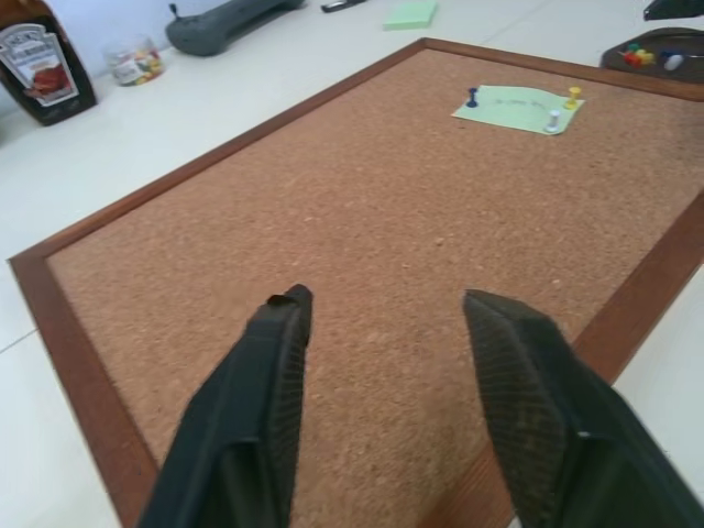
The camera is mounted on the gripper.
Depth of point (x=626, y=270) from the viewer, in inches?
7.4in
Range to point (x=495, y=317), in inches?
3.5in
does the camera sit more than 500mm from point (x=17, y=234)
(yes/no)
No
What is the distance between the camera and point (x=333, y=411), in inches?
6.4in
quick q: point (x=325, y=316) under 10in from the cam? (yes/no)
Yes
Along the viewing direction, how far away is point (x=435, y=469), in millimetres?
143mm
